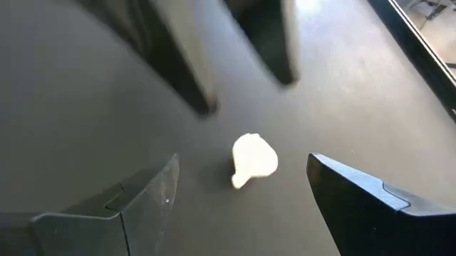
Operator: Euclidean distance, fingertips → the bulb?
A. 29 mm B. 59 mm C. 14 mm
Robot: B
